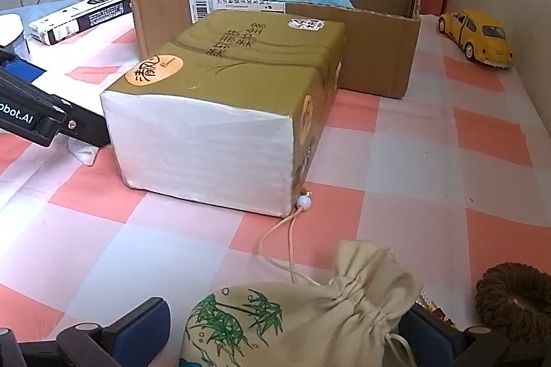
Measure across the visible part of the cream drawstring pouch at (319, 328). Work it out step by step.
Physical span ≈ 6.3 cm
Endpoints: (187, 324), (396, 331)
Span in the image = √((396 − 187)² + (331 − 324)²) = 209 px
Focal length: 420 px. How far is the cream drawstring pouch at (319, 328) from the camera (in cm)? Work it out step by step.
Distance from the camera = focal length × physical span / span in the image = 420 × 6.3 / 209 = 12.7 cm
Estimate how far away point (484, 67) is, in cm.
35.6
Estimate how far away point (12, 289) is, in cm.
16.3
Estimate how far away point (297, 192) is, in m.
0.201
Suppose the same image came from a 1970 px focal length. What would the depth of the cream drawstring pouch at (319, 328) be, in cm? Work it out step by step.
Distance from the camera = focal length × physical span / span in the image = 1970 × 6.3 / 209 = 59.4 cm
